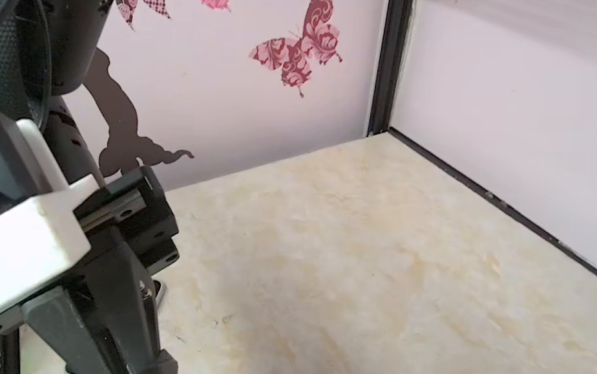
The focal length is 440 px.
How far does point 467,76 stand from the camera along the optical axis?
2.609 feet

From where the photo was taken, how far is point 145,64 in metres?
0.679

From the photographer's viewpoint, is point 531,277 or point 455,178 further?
point 455,178

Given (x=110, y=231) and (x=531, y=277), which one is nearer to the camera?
(x=110, y=231)

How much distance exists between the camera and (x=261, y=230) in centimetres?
65.5

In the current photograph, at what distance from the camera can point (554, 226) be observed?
713mm

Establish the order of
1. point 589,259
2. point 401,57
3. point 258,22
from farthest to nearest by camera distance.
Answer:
point 401,57 > point 258,22 > point 589,259

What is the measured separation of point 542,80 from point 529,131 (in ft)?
0.222

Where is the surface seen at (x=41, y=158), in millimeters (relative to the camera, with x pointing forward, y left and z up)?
(127, 82, 9)

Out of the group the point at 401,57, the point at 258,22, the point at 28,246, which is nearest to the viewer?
the point at 28,246

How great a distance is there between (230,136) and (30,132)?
2.301 feet

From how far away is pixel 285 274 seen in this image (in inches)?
23.04

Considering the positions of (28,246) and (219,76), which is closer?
(28,246)

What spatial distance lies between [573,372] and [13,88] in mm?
568

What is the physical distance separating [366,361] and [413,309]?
0.332 ft

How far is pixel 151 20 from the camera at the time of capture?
657 mm

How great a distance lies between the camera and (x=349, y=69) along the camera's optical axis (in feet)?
2.927

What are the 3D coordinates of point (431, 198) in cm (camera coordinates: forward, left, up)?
(74.6, -20.0, -2.1)

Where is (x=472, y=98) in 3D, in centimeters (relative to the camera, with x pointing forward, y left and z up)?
(79.3, -27.0, 13.1)

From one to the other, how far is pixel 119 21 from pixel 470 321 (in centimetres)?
60.8

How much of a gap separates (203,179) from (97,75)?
26.7cm

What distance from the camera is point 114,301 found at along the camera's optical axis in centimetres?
16.8

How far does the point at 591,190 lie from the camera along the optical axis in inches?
26.20
